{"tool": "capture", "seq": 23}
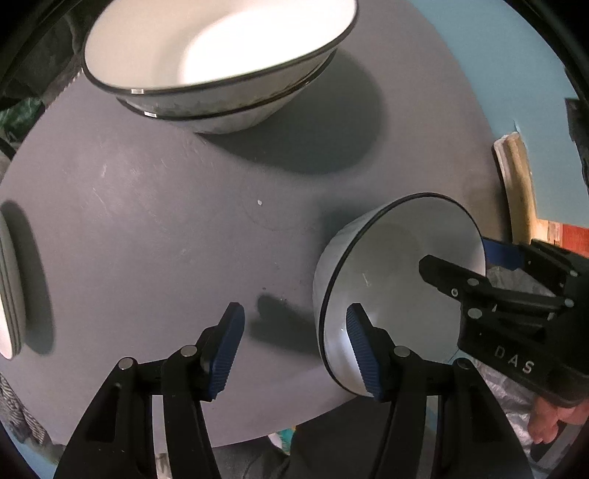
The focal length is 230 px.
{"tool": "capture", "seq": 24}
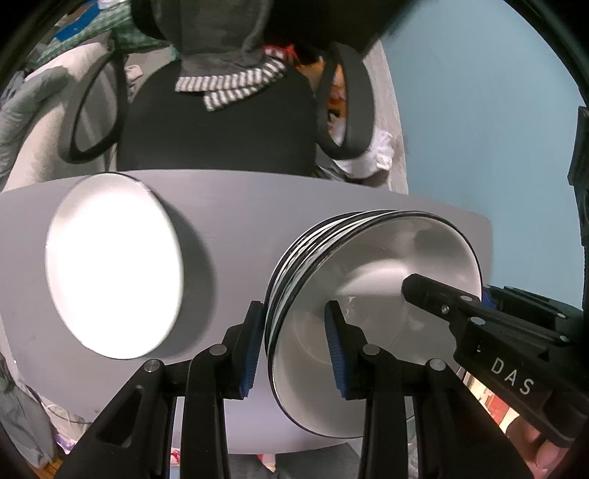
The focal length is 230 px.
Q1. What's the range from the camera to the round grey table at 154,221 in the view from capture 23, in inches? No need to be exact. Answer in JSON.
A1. {"value_in": 5}

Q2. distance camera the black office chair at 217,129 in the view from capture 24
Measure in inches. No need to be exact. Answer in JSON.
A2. {"value_in": 16}

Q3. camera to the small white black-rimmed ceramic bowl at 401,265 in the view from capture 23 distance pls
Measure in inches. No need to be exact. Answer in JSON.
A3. {"value_in": 5}

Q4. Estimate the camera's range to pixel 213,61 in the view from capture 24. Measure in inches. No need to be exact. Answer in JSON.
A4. {"value_in": 15}

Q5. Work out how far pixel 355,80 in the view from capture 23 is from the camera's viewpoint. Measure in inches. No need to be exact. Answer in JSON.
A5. {"value_in": 5}

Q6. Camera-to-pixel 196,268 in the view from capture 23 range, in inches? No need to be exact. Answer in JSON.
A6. {"value_in": 5}

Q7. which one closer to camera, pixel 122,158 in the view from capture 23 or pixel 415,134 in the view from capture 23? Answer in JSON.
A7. {"value": "pixel 122,158 in the view from capture 23"}

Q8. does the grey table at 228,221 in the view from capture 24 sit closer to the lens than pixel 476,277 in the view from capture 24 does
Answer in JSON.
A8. {"value": false}

